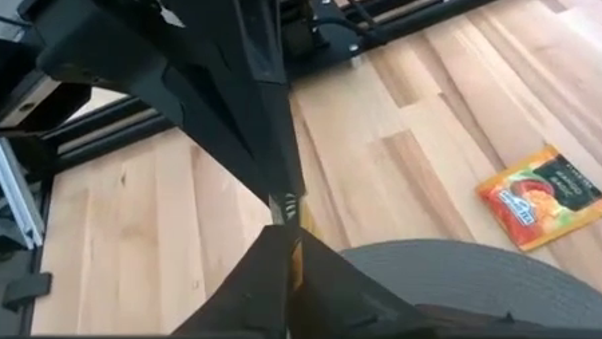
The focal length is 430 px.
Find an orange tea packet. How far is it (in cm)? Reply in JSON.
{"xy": [539, 196], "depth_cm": 33.9}
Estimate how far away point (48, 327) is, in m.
0.437
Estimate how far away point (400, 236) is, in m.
0.365
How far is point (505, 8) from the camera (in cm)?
47.2
